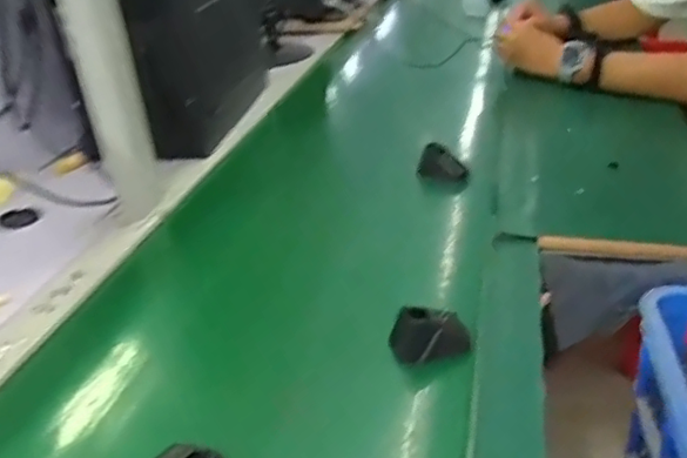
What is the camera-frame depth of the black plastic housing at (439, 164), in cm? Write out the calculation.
Opposite edges: (416, 169), (468, 169)
Physical size parallel to the image plane ≈ 7.0 cm
Size in the image = 468 - 416 = 52 px
Focal length ≈ 670 px
Distance from the camera = focal length · physical size / size in the image = 670 · 7.0 / 52 = 90.2 cm
